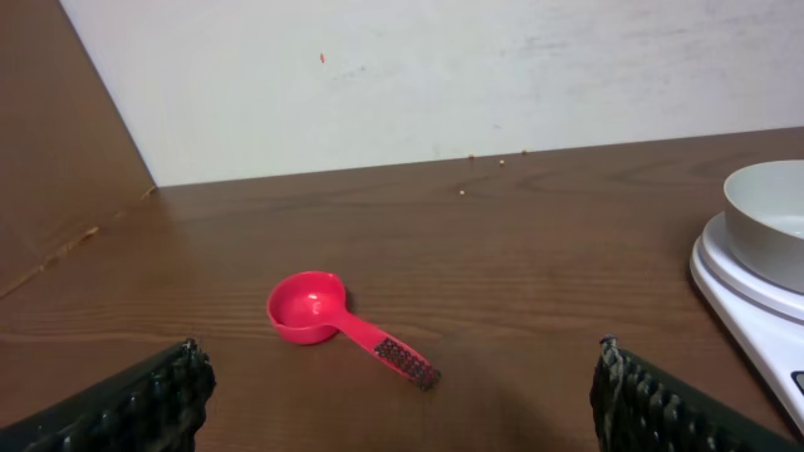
Q1. Suppose the bowl seen at [763, 188] and a cup placed at the exact middle of the image trade positions. Which way does the bowl seen at [763, 188] travel, right or left?
A1. Left

Q2. Which direction of camera yaw, left or right, would bring the white scale seen at [758, 308] closer to the middle of the image?
A2. Right

Q3. Someone sharing the camera's viewpoint is told to glance toward the white scale seen at [758, 308]. With 12 o'clock straight ahead, should they glance nearer 9 o'clock or 3 o'clock?
A3. 3 o'clock

